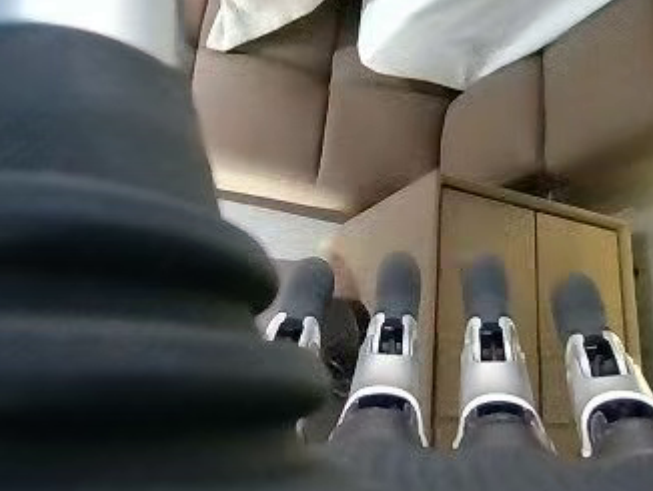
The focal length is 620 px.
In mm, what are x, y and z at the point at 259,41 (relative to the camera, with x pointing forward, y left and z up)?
(999, 109, 335)

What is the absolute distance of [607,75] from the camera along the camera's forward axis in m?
0.686

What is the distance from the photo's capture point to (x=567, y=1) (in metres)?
0.710

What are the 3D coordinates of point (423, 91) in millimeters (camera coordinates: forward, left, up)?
(998, -161, 258)

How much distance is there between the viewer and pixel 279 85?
3.278ft

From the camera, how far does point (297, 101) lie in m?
1.005

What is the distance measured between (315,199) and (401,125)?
0.187m

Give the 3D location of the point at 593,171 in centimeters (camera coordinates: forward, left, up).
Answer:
(74.6, -33.7, 9.3)

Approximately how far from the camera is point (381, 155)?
0.998 m

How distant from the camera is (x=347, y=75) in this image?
1013 millimetres

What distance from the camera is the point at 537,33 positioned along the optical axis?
2.543 feet

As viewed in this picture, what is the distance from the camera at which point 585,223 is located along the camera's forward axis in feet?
2.618

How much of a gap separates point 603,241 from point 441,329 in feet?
0.942

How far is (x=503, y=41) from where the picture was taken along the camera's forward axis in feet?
2.678
